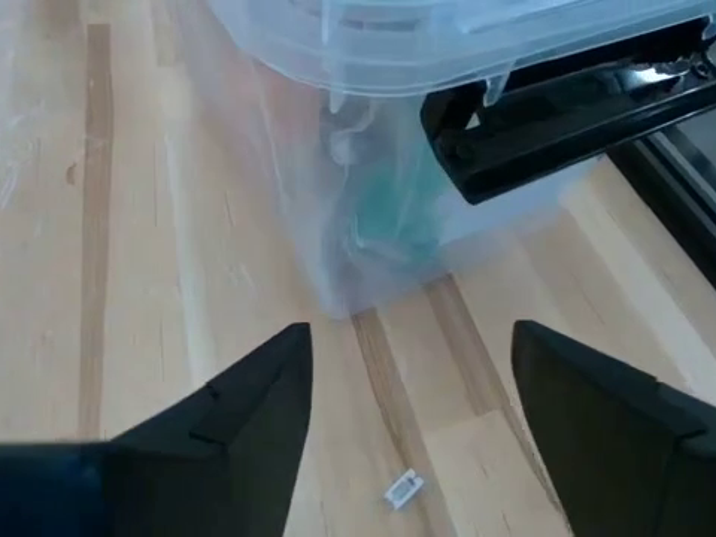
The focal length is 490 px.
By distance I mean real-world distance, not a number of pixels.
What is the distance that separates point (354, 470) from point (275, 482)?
0.120 m

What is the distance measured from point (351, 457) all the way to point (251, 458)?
0.448ft

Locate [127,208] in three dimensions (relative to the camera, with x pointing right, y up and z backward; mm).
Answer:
(-122, 32, -259)

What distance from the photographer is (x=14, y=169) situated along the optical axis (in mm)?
267

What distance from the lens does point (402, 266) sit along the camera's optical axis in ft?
0.800

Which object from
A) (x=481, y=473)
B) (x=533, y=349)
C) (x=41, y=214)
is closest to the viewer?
(x=533, y=349)

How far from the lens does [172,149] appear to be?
28.6 cm

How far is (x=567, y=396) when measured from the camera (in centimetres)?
8.2

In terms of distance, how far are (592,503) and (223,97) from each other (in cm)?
30.6

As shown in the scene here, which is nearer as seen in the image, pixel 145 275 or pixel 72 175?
pixel 145 275

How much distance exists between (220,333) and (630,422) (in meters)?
0.186

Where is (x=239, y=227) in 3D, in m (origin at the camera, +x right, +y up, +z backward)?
(-0.063, 0.022, -0.259)

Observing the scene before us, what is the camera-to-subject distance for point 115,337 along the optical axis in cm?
21.7

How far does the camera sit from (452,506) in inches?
7.46

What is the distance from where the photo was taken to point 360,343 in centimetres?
22.6

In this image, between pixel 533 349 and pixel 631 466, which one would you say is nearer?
pixel 631 466

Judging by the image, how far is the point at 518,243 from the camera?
26.9cm
